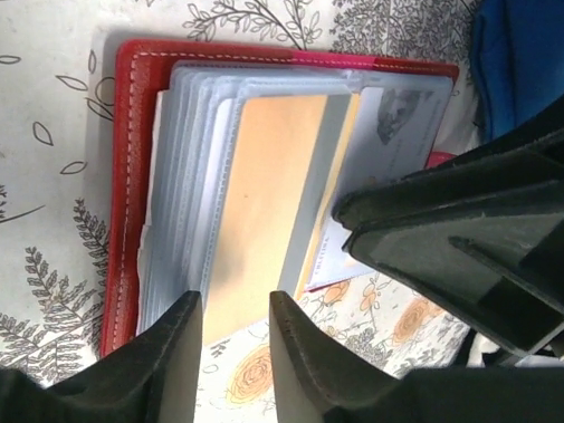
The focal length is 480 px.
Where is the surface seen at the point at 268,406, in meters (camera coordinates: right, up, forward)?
(-0.007, -0.106, 0.255)

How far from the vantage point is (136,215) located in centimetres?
13.7

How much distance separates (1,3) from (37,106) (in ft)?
0.073

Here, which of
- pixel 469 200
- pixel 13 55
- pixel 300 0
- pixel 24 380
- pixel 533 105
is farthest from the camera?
pixel 533 105

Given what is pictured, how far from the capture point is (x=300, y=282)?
0.196 meters

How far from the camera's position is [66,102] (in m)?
0.112

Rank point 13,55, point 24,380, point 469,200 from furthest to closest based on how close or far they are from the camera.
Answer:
point 469,200 → point 13,55 → point 24,380

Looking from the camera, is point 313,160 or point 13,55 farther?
point 313,160

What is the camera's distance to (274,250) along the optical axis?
170 millimetres

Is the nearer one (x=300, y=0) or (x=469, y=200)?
(x=300, y=0)

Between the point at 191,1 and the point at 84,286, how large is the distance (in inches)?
3.36

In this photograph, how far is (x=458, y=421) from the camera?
0.105 feet

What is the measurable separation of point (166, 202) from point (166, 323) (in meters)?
0.037

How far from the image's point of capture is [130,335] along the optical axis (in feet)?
0.515

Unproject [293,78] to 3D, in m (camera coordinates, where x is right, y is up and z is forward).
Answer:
(0.003, 0.038, 0.139)

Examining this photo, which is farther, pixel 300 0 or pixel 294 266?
pixel 294 266

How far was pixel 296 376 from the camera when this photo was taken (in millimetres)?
80

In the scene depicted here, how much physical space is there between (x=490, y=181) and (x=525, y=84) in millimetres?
74

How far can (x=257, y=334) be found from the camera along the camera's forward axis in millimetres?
215

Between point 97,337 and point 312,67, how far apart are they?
0.365 ft

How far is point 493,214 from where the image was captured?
16.5 centimetres

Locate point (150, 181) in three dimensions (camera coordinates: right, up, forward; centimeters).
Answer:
(-3.7, 0.8, 13.3)

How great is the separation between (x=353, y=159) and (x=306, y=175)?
2.6 centimetres
